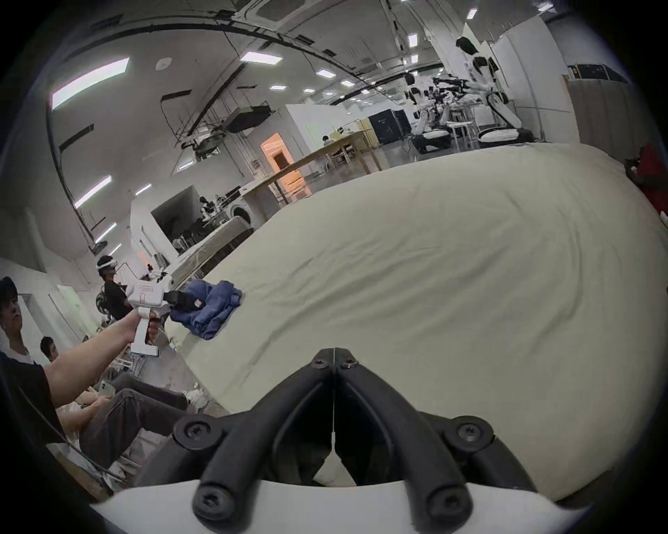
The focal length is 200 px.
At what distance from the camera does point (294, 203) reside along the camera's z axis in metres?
1.378

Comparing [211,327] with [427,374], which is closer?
[427,374]

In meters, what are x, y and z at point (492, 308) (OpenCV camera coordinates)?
(0.181, 0.048, 0.175)

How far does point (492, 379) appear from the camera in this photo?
0.124 m

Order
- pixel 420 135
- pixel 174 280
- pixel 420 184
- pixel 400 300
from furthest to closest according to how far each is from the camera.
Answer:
pixel 420 135, pixel 174 280, pixel 420 184, pixel 400 300

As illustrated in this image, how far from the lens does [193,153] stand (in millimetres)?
5346

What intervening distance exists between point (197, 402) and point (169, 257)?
6271 mm

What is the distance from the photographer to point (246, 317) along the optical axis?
0.401m

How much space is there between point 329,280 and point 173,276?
5.602 ft

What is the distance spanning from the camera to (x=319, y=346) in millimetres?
256

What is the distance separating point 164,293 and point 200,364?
233 mm

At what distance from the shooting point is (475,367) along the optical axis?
142mm

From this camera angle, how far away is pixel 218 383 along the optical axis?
0.269 m

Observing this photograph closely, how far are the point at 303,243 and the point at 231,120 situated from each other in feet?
23.342

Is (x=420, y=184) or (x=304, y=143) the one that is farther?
(x=304, y=143)

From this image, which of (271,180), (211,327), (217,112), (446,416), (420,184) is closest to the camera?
(446,416)

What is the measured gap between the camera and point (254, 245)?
3.014 feet

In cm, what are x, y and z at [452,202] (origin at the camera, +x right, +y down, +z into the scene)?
(27.9, -15.2, 39.7)

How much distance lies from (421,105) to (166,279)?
155.55 inches

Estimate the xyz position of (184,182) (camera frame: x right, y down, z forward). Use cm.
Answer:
(-546.0, -309.7, 539.3)

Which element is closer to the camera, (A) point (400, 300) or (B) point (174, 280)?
(A) point (400, 300)

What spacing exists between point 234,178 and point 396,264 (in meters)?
8.481

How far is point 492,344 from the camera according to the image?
0.486 feet
